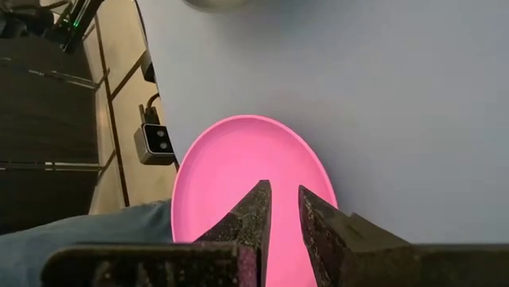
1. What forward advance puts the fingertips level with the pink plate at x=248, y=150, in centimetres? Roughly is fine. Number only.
15
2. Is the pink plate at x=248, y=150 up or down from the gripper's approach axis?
down
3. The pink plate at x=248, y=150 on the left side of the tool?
Yes
